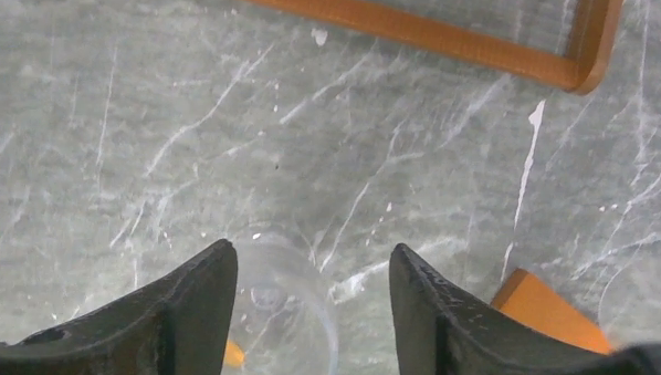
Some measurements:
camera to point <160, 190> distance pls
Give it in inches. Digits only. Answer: 13.4
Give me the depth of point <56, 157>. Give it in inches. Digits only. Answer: 13.1
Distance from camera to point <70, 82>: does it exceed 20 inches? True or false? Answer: false
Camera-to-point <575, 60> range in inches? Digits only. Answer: 13.9
